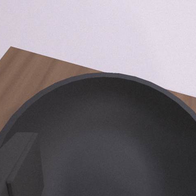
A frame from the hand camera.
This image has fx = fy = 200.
Give me the range from the camera to pixel column 57, row 143. In centimetres, please.
10 cm
For this image, determine the depth of the bowl at pixel column 113, row 138. In centimetres, please.
11 cm
Which one is closer up, pixel column 24, row 130 or pixel column 169, row 83?
pixel column 24, row 130
Estimate how far from the lens pixel column 182, row 179 is. In centimetres, please.
9 cm
Identify whichever of pixel column 113, row 16 and pixel column 105, row 165 lies farther from the camera.
pixel column 113, row 16
Please give distance of pixel column 182, row 179 from the bowl at pixel column 113, row 138. In centimetres, please.
4 cm
What's the range from the camera to pixel column 114, row 145 in centimetres?
11 cm
Work out how far pixel column 57, row 143 is from pixel column 169, row 83. In centimetres, please.
9 cm
